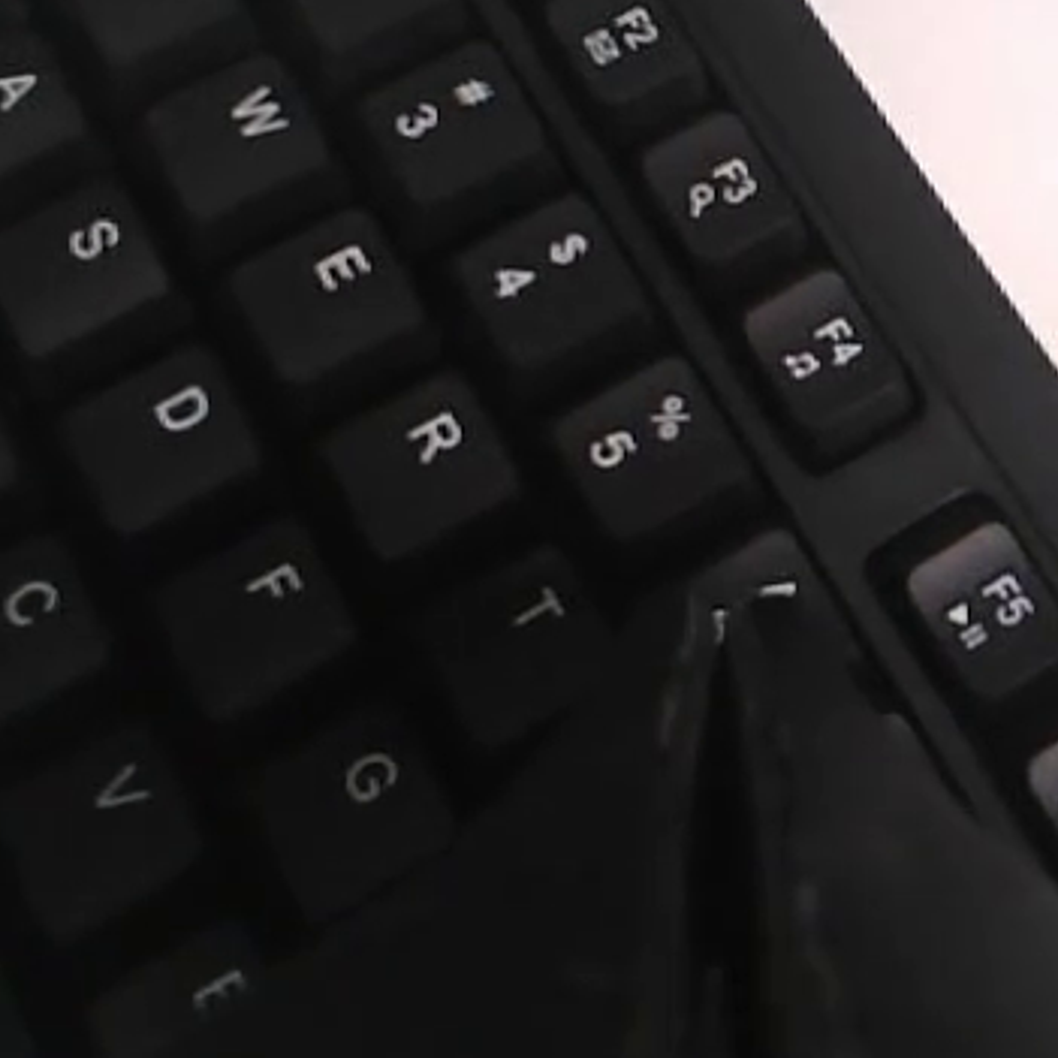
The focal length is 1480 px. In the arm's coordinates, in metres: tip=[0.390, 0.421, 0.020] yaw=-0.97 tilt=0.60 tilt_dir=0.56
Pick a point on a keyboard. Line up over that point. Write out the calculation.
Keyboard: pixel (333, 242)
Where the gripper would land: (708, 777)
Error right in the picture: about -0.037 m
Error up in the picture: about 0.049 m
Picture right, in the arm's axes = (cos(yaw), sin(yaw)) = (cos(-0.97), sin(-0.97)) = (0.565, -0.825)
Picture up, in the arm's axes = (-sin(yaw), cos(yaw)) = (0.825, 0.565)
Move = error right * picture right + error up * picture up = -0.037 * (0.565, -0.825) + 0.049 * (0.825, 0.565) = (0.020, 0.058) m
Target = tip + move = (0.390, 0.421) + (0.020, 0.058) = (0.410, 0.479) m
Length of the move = sqrt(0.020^2 + 0.058^2) = 0.061 m
Lined up already (within 0.02 m)? 0.061 >= 0.02, so no
